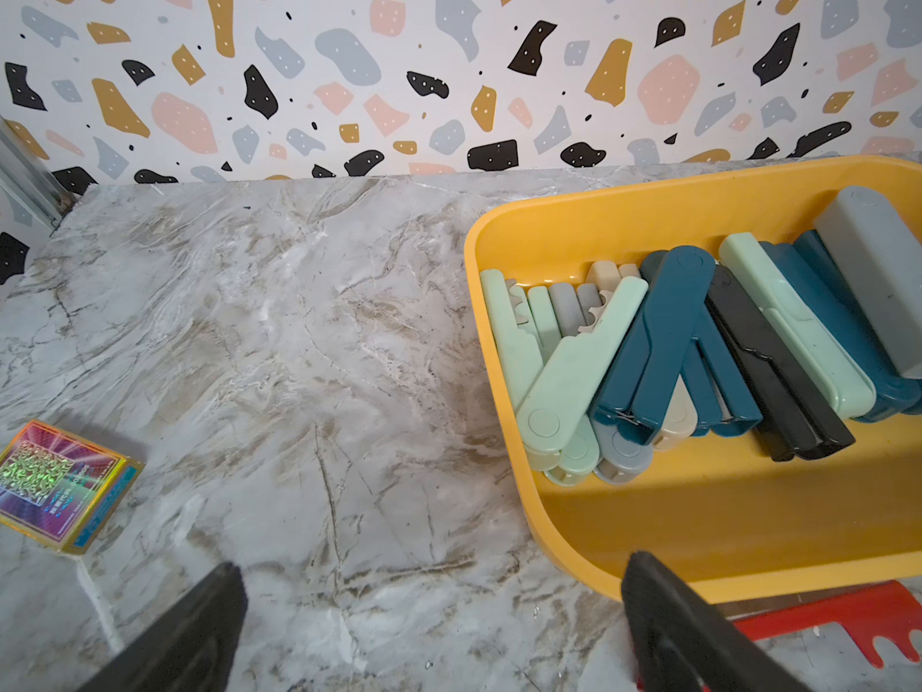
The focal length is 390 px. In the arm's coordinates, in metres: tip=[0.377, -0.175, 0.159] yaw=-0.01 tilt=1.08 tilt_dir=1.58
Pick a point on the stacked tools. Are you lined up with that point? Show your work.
Stacked tools: pixel (657, 335)
Spot straight below the gripper: (435, 619)
Error right in the image ≈ 0.139 m
Error up in the image ≈ 0.134 m
Image right, in the arm's axes = (cos(yaw), sin(yaw)) = (cos(-0.01), sin(-0.01)) = (1.000, -0.010)
Image up, in the arm's axes = (-sin(yaw), cos(yaw)) = (0.010, 1.000)
Move = error right · image right + error up · image up = 0.139 · (1.000, -0.010) + 0.134 · (0.010, 1.000) = (0.140, 0.133) m
Goal = tip + move = (0.377, -0.175) + (0.140, 0.133) = (0.517, -0.042) m
Length of the move = √(0.140² + 0.133²) = 0.193 m
Lined up (within 0.02 m)? 0.193 ≥ 0.02, so no
